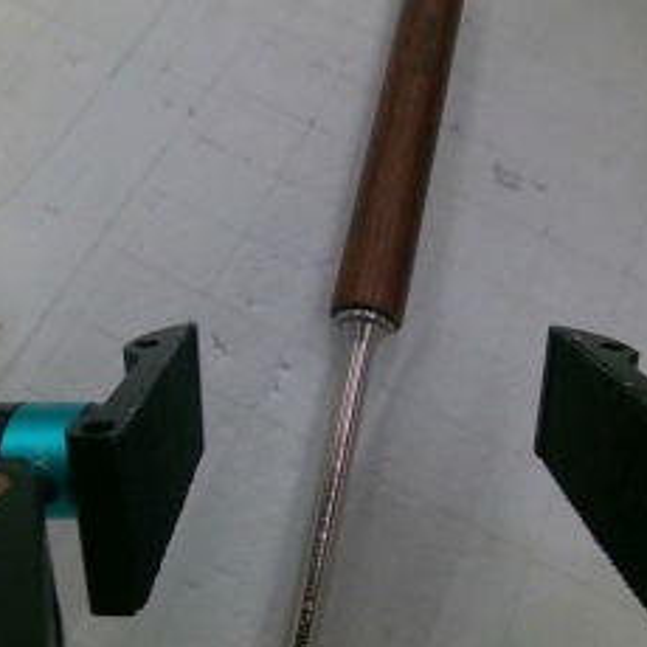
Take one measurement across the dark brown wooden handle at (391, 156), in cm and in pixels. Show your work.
Actual span ≈ 1.5 cm
Opposite edges: (370, 152), (428, 163)
Apparent span = √((428 − 370)² + (163 − 152)²) = 59 px
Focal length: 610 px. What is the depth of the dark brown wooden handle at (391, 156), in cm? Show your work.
Distance = focal length × actual span / apparent span = 610 × 1.5 / 59 = 15.5 cm
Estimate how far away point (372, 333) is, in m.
0.139
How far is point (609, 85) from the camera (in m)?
0.184
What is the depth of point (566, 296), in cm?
15.9
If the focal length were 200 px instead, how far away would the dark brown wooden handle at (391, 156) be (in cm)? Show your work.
Distance = focal length × actual span / apparent span = 200 × 1.5 / 59 = 5.1 cm
